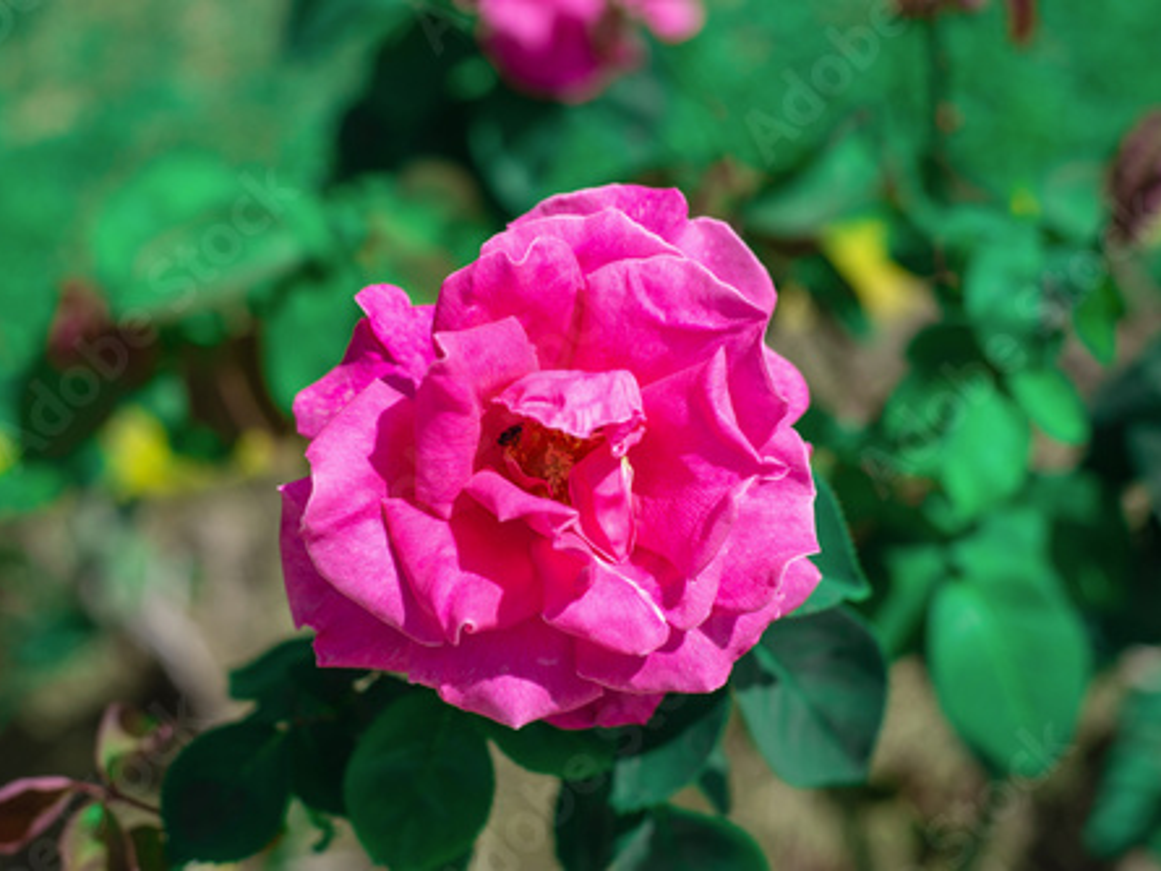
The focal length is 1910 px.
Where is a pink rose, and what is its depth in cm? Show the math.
Location: (559, 473)
Edges: (335, 666), (763, 275)
Size in pixels = √((763 − 335)² + (666 − 275)²) = 580 px
True size ≈ 9.4 cm
Distance = focal length × true size ÷ size in pixels = 1910 × 9.4 ÷ 580 = 31.0 cm
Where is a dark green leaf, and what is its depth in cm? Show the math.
Location: (1008, 648)
Edges: (997, 515), (1024, 775)
Size in pixels = √((1024 − 997)² + (775 − 515)²) = 261 px
True size ≈ 6.1 cm
Distance = focal length × true size ÷ size in pixels = 1910 × 6.1 ÷ 261 = 44.6 cm
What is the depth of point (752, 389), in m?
0.309
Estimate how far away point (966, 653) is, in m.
0.446
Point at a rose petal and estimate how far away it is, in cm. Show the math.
Location: (356, 507)
Edges: (358, 395), (376, 616)
Size in pixels = √((376 − 358)² + (616 − 395)²) = 222 px
True size ≈ 3.6 cm
Distance = focal length × true size ÷ size in pixels = 1910 × 3.6 ÷ 222 = 31.0 cm
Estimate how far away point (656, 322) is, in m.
0.310
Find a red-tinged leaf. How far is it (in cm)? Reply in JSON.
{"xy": [22, 809], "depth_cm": 35.4}
